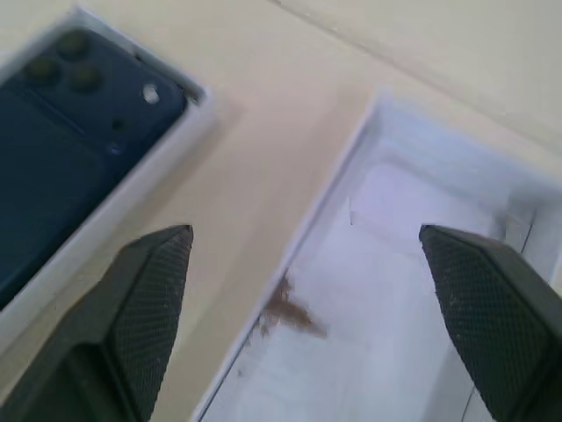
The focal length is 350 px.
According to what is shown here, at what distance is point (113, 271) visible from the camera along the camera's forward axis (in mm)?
69

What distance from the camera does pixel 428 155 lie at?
0.18 meters

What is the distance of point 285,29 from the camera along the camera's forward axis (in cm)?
21.3

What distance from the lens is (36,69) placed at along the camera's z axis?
16.2 cm

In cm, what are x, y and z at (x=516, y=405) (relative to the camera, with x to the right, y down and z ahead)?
(4.4, 3.6, 6.3)

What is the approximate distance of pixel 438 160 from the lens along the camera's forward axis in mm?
182

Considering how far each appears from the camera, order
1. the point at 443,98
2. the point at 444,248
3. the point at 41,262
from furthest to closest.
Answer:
the point at 443,98 → the point at 41,262 → the point at 444,248

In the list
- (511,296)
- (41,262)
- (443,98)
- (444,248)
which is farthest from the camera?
(443,98)

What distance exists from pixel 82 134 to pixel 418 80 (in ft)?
0.60

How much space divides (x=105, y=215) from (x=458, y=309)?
0.14 metres

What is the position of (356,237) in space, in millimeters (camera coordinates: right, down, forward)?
(39, 13, 169)

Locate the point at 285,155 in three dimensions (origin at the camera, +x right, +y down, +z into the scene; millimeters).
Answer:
(5, -29, 184)

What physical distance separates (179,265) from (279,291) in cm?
7.8

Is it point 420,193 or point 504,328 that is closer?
point 504,328

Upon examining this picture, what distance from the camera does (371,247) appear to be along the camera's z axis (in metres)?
0.17

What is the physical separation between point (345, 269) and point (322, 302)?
19 mm

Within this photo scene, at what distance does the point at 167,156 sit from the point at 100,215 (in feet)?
0.13

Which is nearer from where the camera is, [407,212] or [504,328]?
[504,328]

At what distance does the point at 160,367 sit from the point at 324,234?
108 millimetres

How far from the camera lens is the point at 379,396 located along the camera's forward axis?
0.15 m

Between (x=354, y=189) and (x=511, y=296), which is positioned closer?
(x=511, y=296)

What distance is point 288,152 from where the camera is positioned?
0.18 m

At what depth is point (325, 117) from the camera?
0.632 feet
